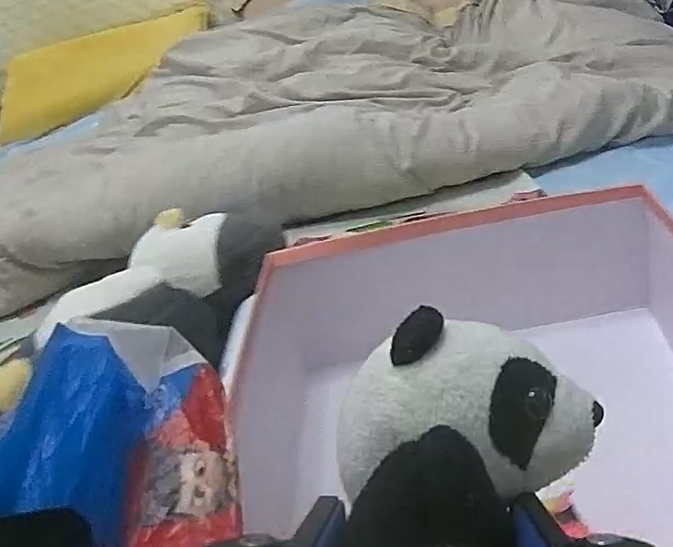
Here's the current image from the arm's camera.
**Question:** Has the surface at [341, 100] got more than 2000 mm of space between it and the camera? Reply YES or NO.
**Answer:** NO

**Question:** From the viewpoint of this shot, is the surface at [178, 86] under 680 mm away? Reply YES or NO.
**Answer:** NO

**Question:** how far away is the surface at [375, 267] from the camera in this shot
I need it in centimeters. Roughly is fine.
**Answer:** 55 cm

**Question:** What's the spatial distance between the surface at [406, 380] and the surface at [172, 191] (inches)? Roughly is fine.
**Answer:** 28 in

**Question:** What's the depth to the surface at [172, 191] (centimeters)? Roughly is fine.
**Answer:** 81 cm

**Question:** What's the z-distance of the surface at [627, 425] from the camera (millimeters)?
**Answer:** 444 mm

